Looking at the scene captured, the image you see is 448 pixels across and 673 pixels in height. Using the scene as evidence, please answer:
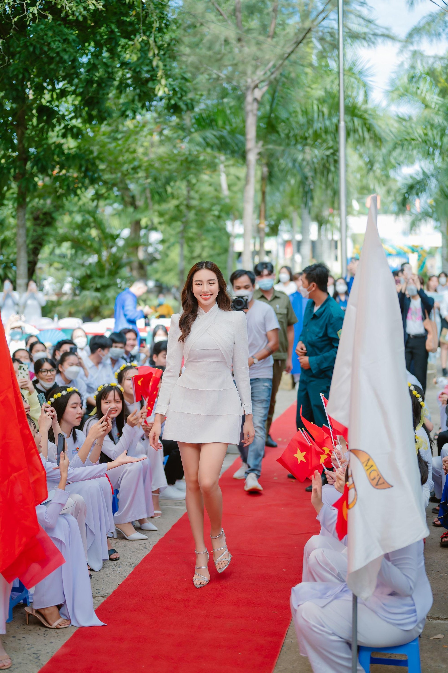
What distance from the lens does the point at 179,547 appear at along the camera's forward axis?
4738 millimetres

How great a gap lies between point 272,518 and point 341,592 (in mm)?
2411

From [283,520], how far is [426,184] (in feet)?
57.1

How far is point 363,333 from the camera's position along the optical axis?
262 centimetres

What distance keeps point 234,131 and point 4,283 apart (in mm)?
7397

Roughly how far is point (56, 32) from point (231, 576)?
5529 mm

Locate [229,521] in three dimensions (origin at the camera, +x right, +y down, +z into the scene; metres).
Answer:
(0.04, 1.43, 5.27)

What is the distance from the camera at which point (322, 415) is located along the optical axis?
226 inches

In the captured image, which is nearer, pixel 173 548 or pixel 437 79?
pixel 173 548

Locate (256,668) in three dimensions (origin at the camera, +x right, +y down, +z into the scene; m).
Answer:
(0.15, 1.54, 3.15)

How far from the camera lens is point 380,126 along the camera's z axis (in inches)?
669

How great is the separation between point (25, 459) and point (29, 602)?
1.01 m

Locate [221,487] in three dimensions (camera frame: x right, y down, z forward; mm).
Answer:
(-20, 1387, 6246)

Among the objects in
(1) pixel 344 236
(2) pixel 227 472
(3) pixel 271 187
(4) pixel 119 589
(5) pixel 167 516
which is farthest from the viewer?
(3) pixel 271 187

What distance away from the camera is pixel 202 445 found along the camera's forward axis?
161 inches

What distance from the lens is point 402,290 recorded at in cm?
841

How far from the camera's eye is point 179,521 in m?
5.33

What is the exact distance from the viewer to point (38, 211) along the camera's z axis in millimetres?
16406

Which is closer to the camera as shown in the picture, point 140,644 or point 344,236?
point 140,644

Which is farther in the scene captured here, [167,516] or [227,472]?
[227,472]

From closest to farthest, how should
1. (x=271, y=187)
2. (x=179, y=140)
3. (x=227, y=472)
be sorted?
(x=227, y=472)
(x=179, y=140)
(x=271, y=187)

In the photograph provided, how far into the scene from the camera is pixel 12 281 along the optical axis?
1816cm

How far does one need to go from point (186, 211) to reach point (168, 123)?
5114mm
